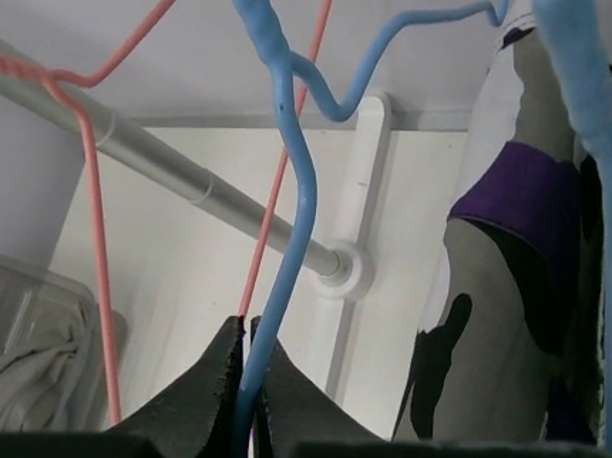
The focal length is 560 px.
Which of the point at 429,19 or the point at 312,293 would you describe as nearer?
the point at 429,19

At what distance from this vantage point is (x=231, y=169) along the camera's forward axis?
2.249 feet

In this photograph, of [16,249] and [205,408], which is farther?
[16,249]

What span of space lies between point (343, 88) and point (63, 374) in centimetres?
50.0

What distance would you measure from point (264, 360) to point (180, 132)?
0.691 m

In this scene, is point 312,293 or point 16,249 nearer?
point 312,293

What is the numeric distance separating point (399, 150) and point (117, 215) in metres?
0.419

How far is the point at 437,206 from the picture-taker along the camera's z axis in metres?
0.532

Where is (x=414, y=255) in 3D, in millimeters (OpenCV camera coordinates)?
(100, 25, 528)

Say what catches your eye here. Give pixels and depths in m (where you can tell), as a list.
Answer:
- rail (160, 157): 0.295 m
- blue hanger (306, 192)
- trousers (494, 256)

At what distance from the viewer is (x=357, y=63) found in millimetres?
528

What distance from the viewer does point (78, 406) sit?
2.269ft

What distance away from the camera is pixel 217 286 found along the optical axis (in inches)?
25.21

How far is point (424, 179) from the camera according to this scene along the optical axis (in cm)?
54.6

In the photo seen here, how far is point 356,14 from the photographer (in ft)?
1.495

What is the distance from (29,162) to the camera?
85.6 cm

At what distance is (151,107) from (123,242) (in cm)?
19.4

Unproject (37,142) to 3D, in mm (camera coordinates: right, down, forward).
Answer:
(-431, -139, 866)
